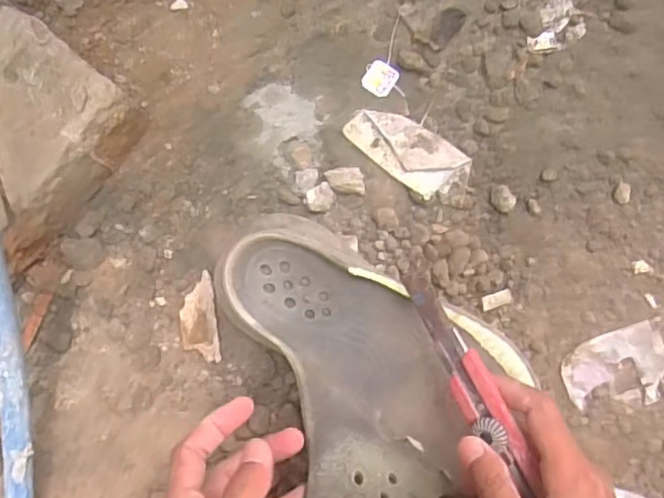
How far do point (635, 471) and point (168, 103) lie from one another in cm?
44.5

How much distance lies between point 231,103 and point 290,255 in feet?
0.432

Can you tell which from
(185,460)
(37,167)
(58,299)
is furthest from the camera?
(58,299)

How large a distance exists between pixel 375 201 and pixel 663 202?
22.4 centimetres

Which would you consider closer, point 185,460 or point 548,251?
point 185,460

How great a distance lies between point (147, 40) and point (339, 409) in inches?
12.11

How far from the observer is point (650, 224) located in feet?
1.617

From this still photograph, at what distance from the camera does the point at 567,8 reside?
51.3cm

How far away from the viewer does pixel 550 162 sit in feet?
1.631

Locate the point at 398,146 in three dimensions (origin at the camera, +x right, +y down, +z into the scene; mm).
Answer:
(51, -79, 486)

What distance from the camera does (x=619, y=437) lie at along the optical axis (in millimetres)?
476

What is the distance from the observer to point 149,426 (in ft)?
1.542

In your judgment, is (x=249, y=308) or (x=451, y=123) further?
(x=451, y=123)

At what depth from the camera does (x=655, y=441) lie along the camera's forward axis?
0.473m

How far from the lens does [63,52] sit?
1.363 feet

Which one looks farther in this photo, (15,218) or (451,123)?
(451,123)

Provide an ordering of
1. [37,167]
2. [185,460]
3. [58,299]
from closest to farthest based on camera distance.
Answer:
[185,460] → [37,167] → [58,299]

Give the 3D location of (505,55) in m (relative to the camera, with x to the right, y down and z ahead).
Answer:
(0.138, -0.154, 0.508)

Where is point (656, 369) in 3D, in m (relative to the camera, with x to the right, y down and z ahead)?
(0.241, 0.089, 0.472)

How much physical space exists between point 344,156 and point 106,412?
262 millimetres

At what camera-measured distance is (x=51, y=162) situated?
41.0 cm

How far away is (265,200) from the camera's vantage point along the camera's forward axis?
49.7cm

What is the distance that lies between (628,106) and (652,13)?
0.254 ft
